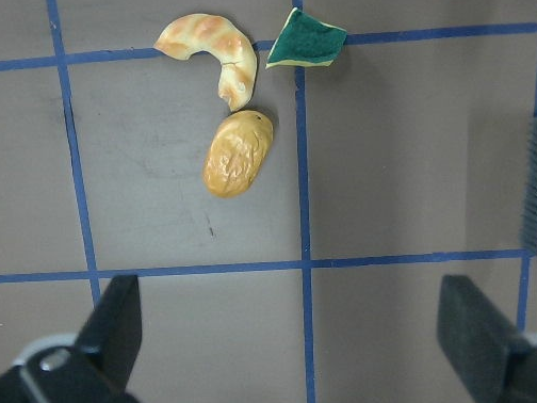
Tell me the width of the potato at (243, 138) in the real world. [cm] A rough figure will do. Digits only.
5
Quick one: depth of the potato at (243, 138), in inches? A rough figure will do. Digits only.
18
